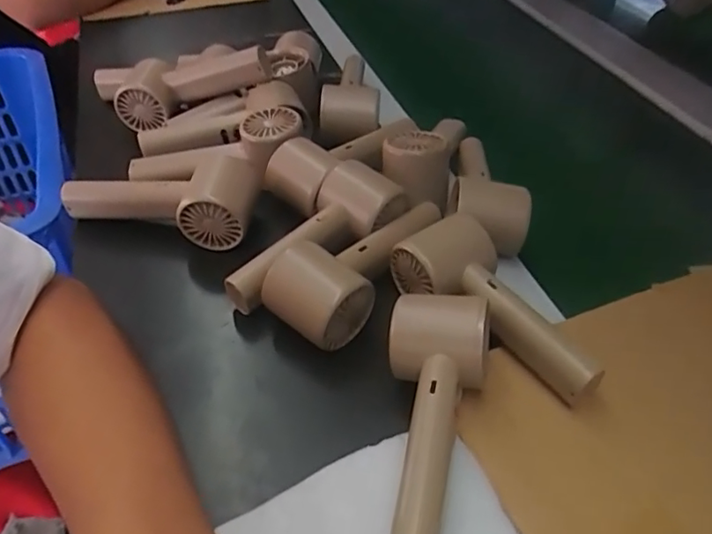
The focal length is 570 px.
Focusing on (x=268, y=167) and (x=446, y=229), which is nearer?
(x=446, y=229)

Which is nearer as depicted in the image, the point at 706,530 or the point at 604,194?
the point at 706,530

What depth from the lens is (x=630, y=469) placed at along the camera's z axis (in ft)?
1.049

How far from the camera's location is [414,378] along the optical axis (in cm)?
35.1

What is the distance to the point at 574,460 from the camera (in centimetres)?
32.6

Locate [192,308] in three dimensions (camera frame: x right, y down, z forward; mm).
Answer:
(-135, 35, 467)

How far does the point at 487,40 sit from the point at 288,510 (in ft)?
3.729

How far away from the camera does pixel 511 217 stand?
440 millimetres

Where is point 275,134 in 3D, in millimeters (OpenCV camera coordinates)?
(-68, -112, 480)

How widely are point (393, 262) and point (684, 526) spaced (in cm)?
22.9

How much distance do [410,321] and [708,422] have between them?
0.619 feet

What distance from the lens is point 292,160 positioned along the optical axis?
472 mm

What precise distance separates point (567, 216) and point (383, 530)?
1.444m

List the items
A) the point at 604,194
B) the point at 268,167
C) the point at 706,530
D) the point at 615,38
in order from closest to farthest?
the point at 706,530, the point at 268,167, the point at 615,38, the point at 604,194

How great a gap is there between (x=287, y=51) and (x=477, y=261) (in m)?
0.331

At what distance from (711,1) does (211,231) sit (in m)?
0.931

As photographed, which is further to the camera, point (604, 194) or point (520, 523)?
point (604, 194)

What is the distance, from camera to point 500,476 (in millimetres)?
324

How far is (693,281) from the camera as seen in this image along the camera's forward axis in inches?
16.44

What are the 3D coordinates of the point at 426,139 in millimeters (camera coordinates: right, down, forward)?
(60, -108, 480)

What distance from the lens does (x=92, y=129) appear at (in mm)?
636

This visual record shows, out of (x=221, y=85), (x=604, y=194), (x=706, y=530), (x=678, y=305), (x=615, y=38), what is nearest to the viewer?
(x=706, y=530)

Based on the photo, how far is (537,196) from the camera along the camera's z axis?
5.317 feet
